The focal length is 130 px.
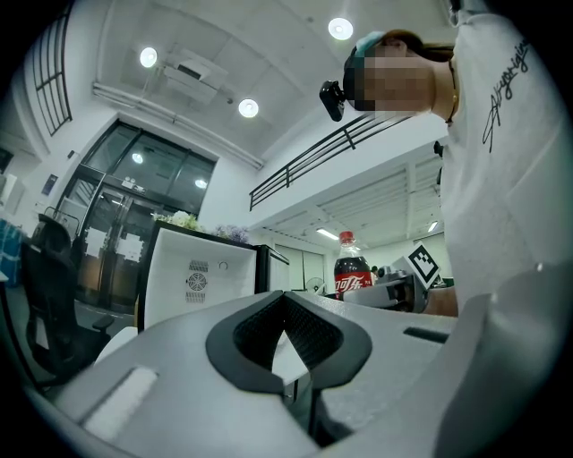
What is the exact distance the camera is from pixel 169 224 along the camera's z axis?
36.8 centimetres

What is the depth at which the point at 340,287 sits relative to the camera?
19.6 centimetres

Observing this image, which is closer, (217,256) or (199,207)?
(217,256)

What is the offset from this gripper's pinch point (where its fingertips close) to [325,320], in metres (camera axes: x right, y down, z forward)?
(0.012, -0.005, -0.050)

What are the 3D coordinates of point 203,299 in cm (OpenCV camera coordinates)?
(-38.5, 34.2, 53.6)

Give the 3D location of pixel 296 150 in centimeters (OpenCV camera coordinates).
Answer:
(28.7, -194.7, 317.0)

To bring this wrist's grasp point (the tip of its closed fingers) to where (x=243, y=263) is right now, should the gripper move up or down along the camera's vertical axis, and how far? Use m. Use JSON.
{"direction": "down", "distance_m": 0.118}

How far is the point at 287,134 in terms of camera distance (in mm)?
3545

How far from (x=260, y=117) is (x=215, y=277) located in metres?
4.25

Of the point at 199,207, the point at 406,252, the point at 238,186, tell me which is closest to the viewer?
the point at 199,207

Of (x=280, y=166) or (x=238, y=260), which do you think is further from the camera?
(x=280, y=166)

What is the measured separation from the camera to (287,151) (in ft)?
11.45

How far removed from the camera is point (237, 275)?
0.63 meters

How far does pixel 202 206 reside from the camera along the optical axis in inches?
118.13

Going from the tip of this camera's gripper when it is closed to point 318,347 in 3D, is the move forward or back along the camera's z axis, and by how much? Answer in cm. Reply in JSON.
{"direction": "back", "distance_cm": 4.6}

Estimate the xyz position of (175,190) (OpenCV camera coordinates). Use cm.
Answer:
(-270.4, -89.1, 274.8)

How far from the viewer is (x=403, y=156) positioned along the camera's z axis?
1.33 meters

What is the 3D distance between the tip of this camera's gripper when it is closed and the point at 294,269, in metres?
4.97

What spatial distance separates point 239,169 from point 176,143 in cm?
205.0

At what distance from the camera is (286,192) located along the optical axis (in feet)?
9.31

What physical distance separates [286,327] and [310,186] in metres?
2.46

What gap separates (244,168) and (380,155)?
378.9 cm

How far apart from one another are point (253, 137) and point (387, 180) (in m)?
3.82

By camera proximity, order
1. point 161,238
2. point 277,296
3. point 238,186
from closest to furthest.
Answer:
point 277,296 < point 161,238 < point 238,186

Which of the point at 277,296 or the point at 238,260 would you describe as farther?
the point at 238,260

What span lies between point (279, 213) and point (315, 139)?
77.53 inches

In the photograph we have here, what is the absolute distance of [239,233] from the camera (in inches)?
22.37
